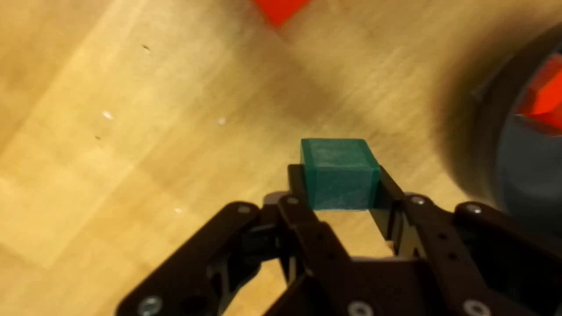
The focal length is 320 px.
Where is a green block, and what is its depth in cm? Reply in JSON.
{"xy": [337, 153], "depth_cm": 16.1}
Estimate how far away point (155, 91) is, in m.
0.23
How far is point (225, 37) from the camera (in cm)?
22.0
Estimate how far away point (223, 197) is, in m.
0.26
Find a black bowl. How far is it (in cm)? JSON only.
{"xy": [529, 166], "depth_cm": 25.9}
